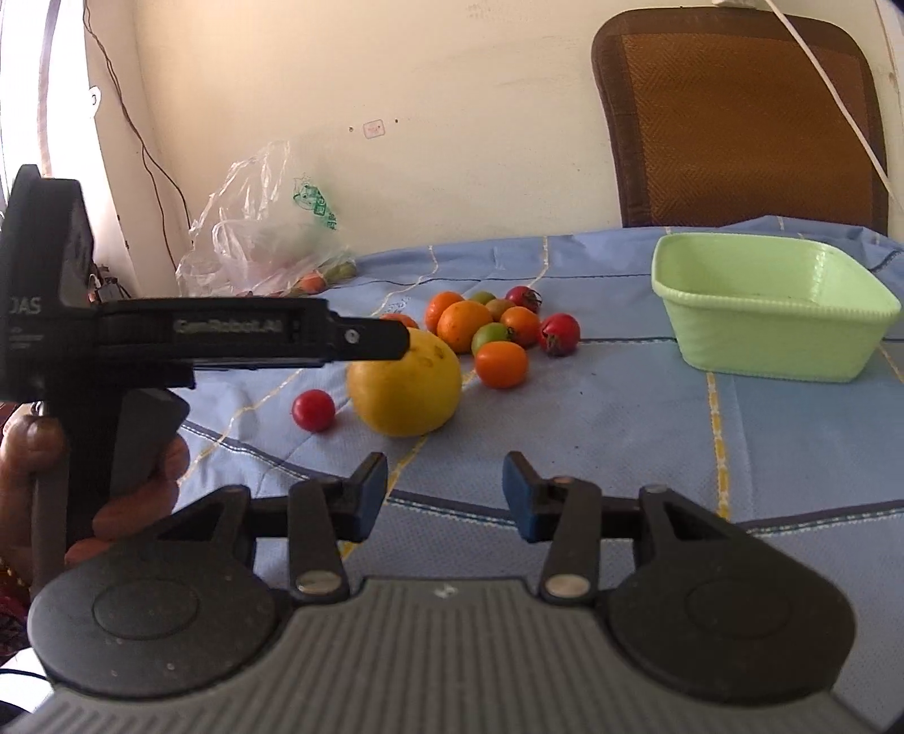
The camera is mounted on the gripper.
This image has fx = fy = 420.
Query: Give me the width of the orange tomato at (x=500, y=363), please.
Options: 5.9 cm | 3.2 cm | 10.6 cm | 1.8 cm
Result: 3.2 cm
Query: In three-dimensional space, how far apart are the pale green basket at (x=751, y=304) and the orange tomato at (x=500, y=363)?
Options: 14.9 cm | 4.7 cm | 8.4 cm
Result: 14.9 cm
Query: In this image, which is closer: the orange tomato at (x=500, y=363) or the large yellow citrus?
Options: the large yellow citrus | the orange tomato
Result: the large yellow citrus
